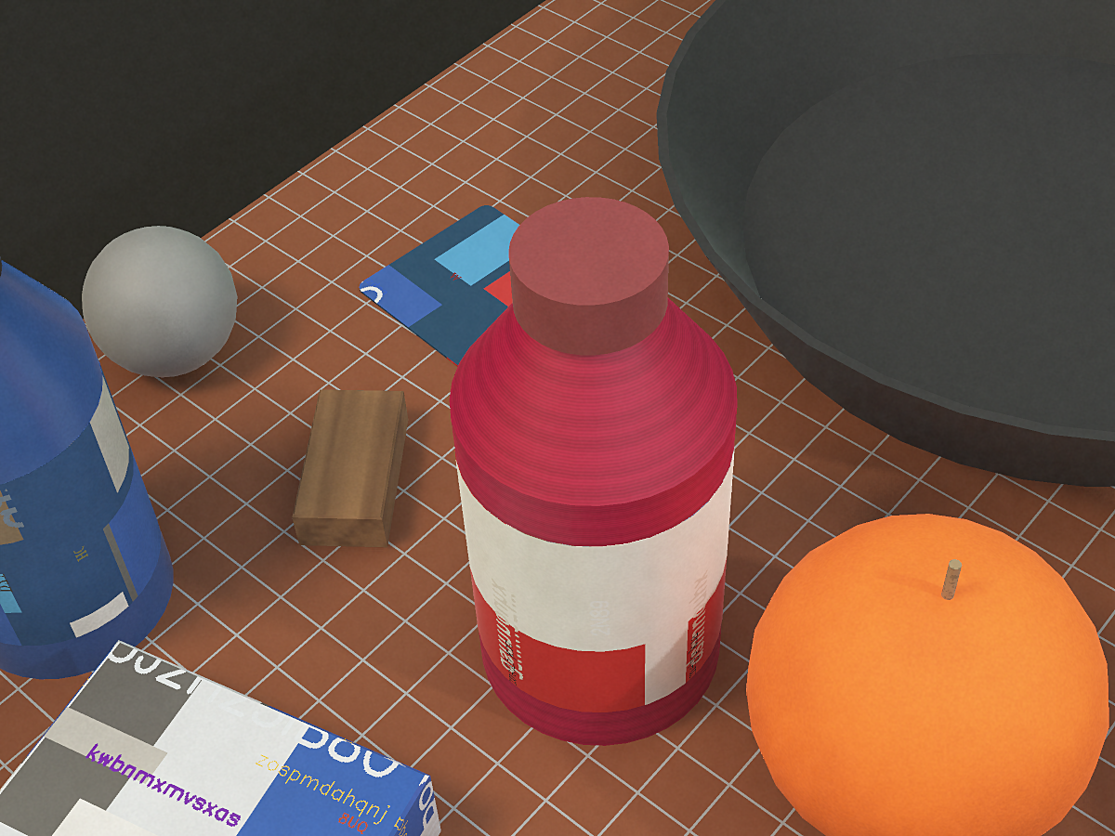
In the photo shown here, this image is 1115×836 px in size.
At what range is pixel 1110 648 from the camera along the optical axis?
1.263 ft

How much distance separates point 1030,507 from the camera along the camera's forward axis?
415 millimetres

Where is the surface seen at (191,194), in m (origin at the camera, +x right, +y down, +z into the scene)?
(-0.183, -0.112, 0.791)

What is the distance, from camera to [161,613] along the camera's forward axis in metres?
0.401

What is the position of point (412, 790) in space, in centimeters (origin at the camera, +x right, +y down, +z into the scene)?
(-3.1, 7.9, 33.6)

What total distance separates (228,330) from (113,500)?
0.093 meters

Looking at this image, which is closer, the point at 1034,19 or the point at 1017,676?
the point at 1017,676

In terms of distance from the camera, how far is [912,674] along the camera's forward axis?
305 millimetres

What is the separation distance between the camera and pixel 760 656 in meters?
0.332

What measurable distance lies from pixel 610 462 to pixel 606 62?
0.283 metres

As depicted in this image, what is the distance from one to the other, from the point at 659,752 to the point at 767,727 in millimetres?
50

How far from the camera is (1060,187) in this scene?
49.3cm

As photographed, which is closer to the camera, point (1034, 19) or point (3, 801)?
point (3, 801)

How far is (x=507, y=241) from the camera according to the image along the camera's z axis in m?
0.491

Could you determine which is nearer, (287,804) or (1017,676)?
(1017,676)

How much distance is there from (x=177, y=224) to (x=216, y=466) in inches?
15.24

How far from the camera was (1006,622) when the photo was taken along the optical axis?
310 millimetres

